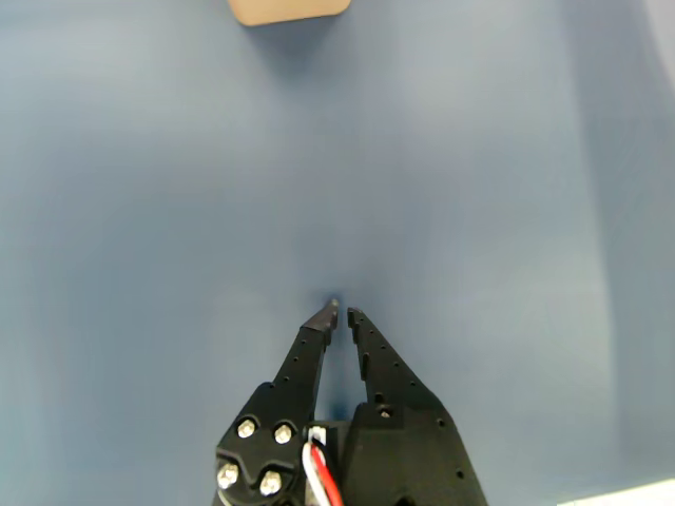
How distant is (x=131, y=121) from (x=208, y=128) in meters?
0.05

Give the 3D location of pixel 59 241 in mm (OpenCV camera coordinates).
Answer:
(-164, -6, 154)

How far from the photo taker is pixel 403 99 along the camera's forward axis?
156 millimetres

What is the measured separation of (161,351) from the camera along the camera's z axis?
155 mm

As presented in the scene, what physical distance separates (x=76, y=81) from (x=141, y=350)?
171 millimetres

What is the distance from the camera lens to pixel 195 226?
0.15 metres

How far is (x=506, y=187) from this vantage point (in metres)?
0.15

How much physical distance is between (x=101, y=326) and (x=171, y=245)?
6.4 cm

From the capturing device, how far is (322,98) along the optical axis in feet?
0.51

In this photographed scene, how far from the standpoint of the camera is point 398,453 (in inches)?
2.76

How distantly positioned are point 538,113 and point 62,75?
0.29 meters

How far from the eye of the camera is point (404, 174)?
0.15 m

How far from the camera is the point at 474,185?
0.15m

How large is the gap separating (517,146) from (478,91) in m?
0.04

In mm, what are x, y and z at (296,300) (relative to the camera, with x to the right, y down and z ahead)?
(-20, 29, 154)

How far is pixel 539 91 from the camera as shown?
6.16 inches

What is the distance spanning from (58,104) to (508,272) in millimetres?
294

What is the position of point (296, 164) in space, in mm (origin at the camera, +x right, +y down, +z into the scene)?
(-20, -53, 155)
